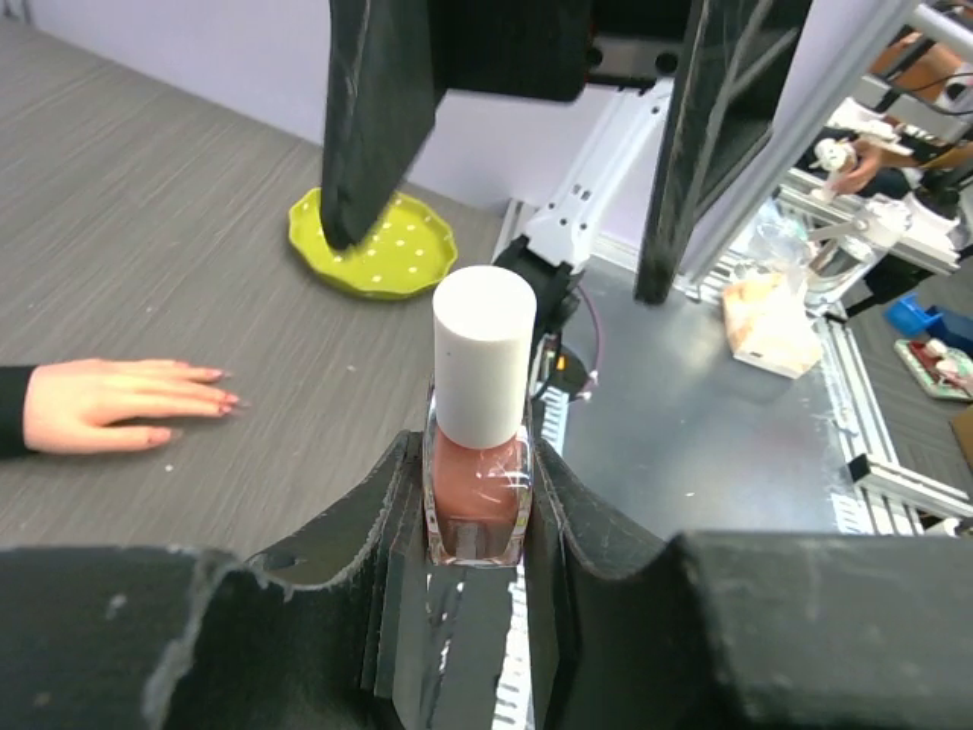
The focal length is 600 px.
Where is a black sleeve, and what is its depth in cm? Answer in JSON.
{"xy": [15, 379], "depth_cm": 42.1}
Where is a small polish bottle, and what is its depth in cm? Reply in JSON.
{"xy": [478, 460], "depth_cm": 10.8}
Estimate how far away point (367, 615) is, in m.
0.063
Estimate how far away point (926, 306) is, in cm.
309.3
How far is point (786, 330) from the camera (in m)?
0.773
